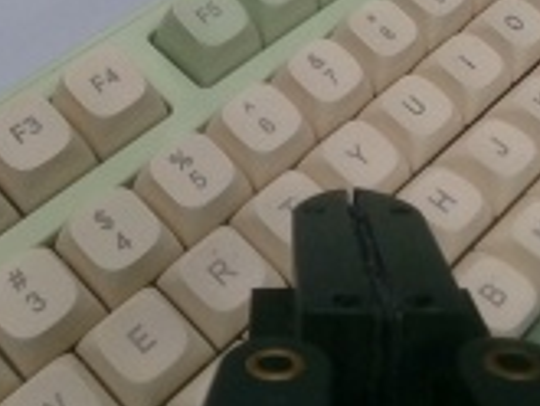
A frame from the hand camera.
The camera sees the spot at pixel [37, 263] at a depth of 5.0 in.
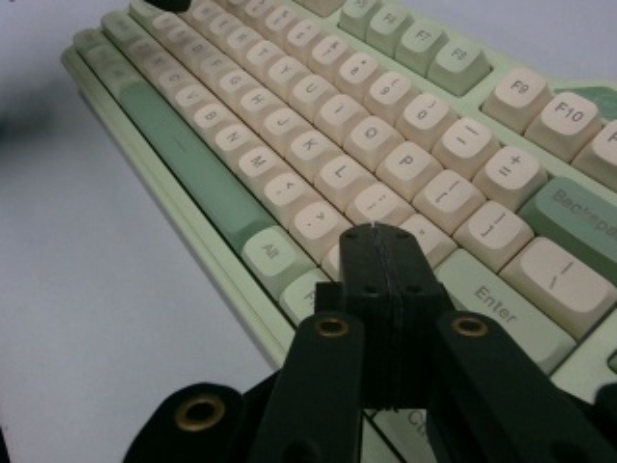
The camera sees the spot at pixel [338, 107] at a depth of 6.5 in.
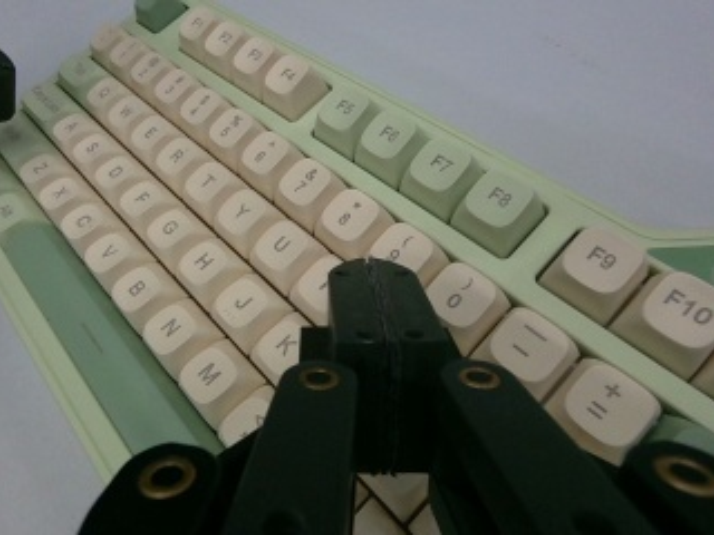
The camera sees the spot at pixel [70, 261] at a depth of 5.9 in.
